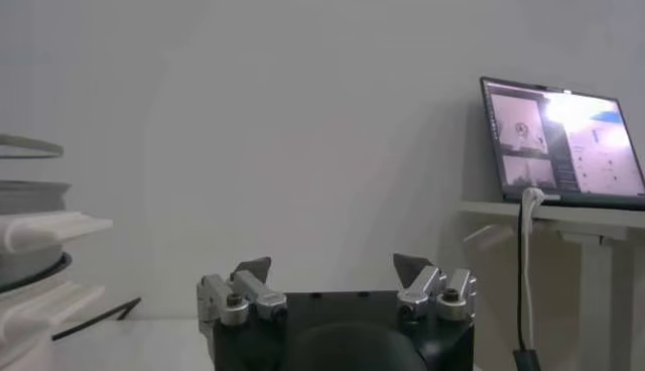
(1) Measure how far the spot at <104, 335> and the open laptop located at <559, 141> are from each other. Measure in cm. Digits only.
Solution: 88.7
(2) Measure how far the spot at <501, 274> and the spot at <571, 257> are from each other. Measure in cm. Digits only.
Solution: 13.2
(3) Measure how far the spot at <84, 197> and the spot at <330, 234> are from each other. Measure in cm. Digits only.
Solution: 42.3
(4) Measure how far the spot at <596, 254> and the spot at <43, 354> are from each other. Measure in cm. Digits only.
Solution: 70.7
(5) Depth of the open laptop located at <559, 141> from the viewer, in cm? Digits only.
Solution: 68.0
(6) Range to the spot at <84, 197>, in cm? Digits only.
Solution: 54.1
